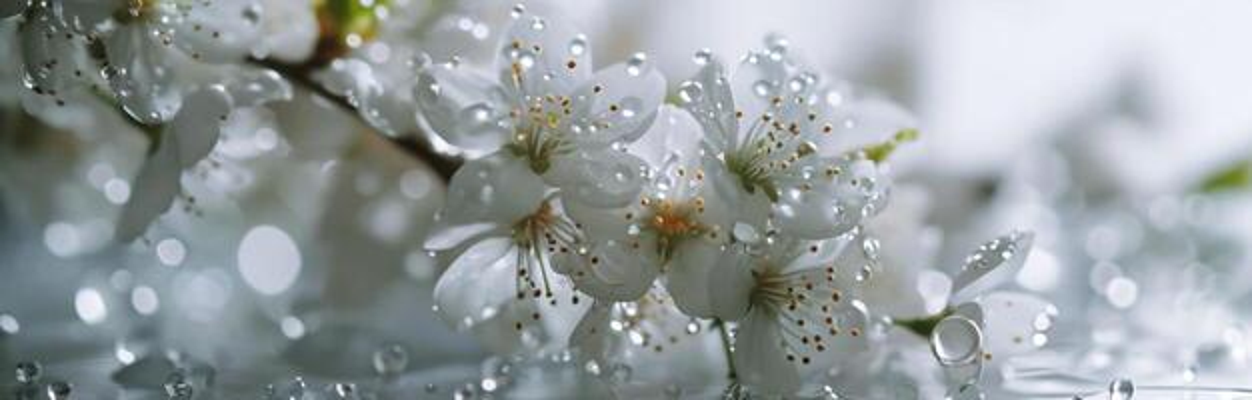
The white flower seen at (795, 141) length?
1.0 inches
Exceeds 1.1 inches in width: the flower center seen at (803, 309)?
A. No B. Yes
A
